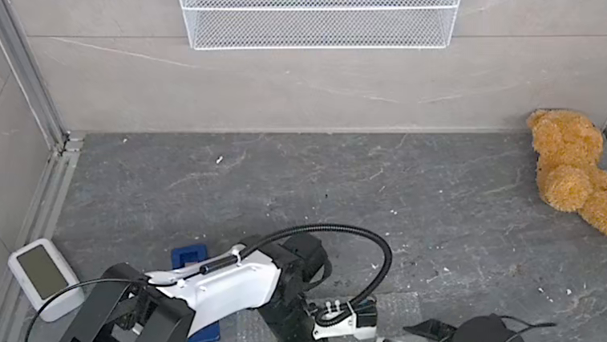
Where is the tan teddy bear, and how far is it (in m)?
(564, 185), 0.954 m
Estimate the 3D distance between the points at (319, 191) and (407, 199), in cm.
17.1
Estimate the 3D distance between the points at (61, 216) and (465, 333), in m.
0.798
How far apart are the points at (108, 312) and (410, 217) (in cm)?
68.8
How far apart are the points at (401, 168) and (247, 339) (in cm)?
46.9
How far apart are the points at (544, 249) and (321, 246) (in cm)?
47.0
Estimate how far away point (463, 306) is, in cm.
98.4
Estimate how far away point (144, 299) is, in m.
0.542
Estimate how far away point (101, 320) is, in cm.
51.8
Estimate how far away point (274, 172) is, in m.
1.176
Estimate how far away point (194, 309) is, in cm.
51.9
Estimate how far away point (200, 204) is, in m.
1.125
